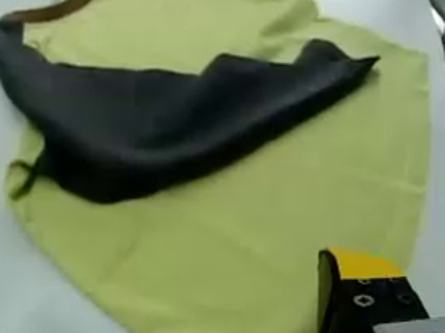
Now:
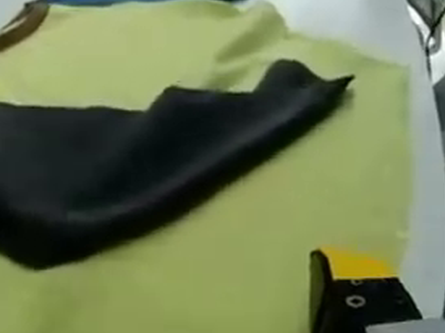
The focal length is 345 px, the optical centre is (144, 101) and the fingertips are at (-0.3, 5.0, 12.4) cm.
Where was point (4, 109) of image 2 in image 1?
[65, 68]
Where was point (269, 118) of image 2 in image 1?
[308, 85]
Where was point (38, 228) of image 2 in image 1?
[105, 167]
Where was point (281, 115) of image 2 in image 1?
[317, 83]
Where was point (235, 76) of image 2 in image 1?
[275, 50]
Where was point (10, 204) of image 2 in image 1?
[79, 146]
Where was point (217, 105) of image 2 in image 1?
[261, 73]
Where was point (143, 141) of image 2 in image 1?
[198, 98]
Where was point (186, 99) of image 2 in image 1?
[236, 66]
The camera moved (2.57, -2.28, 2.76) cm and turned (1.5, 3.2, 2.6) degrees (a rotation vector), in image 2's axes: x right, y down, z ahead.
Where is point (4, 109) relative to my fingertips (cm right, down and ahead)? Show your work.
Match in image 1: (65, 68)
Lens distortion: too large to triangulate
Estimated depth ≈ 25.4 cm
Right of the camera ≈ -10.9 cm
Down from the camera ≈ 0.6 cm
From the fingertips = (right, down, depth) − fingertips = (-10.9, 0.6, 25.4) − (-0.3, 5.0, 12.4) = (-10.6, -4.4, 13.0) cm
Would the fingertips close on that exact spot? no
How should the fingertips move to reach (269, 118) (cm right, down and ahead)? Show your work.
Match in image 1: (308, 85)
Lens distortion: too large to triangulate
Estimated depth ≈ 22.2 cm
Right of the camera ≈ 8.5 cm
Down from the camera ≈ 1.2 cm
From the fingertips = (right, down, depth) − fingertips = (8.5, 1.2, 22.2) − (-0.3, 5.0, 12.4) = (8.8, -3.8, 9.8) cm
Would the fingertips close on that exact spot? no
